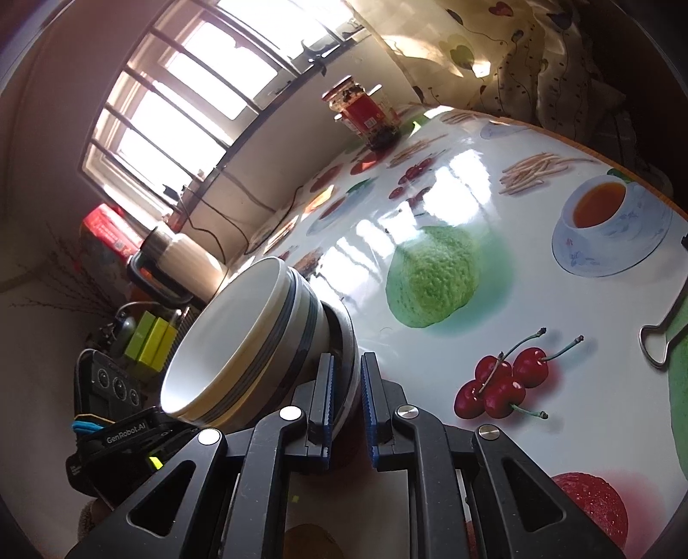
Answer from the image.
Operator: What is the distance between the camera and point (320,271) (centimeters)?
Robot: Point (320,271) sits about 28.5 cm away.
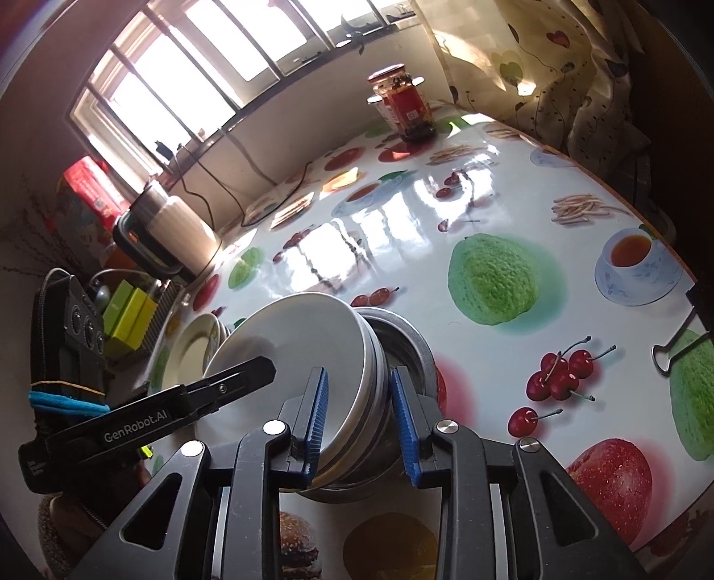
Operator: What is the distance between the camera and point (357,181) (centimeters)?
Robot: Point (357,181) sits about 40.5 cm away.
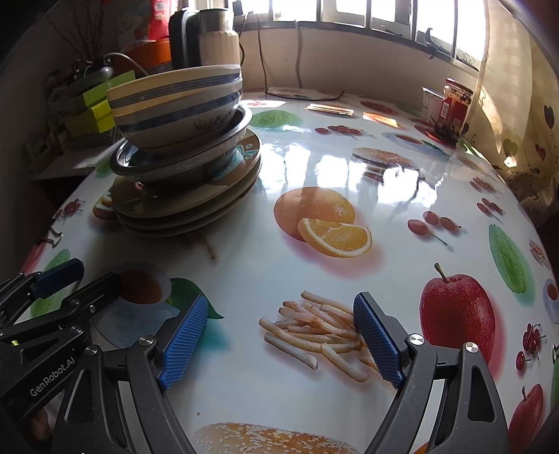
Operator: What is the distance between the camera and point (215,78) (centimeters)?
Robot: Point (215,78) sits about 10.5 cm away.
